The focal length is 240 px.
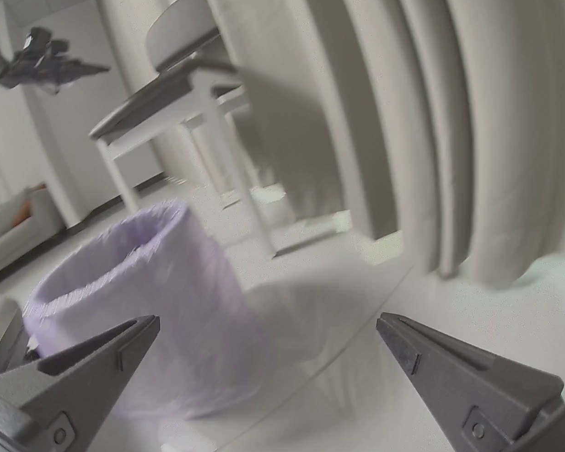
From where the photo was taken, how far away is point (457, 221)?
25.5cm

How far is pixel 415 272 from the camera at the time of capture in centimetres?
36.4

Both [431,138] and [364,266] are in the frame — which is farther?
[364,266]

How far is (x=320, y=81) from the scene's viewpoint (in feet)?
1.07

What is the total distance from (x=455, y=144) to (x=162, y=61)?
90.2 cm

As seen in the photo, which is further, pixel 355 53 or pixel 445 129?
pixel 355 53

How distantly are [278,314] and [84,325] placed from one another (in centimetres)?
29.8

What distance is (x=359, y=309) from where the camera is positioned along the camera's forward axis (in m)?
0.35

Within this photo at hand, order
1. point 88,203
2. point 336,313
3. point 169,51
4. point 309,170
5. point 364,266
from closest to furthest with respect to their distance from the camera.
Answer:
point 336,313 < point 364,266 < point 309,170 < point 169,51 < point 88,203

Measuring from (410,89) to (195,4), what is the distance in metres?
0.79

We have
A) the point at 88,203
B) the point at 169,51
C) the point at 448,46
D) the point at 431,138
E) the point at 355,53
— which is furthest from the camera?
the point at 88,203

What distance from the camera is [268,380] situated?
0.30 metres

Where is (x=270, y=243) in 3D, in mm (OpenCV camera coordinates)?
(-28, 40, 536)

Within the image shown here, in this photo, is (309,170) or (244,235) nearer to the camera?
(309,170)

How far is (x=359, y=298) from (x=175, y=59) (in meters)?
0.90

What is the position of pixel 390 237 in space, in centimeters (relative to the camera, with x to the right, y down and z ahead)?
(21.8, 2.6, 45.8)

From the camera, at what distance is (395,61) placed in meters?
0.20

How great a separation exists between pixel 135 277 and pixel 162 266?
0.03 meters

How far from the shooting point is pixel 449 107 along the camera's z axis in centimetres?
19.4

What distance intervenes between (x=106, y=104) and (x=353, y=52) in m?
3.06

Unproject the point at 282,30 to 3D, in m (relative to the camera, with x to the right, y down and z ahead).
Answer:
(0.006, -0.379, 0.372)

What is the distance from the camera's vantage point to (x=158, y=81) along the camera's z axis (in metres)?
0.36

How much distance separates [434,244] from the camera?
0.29 metres
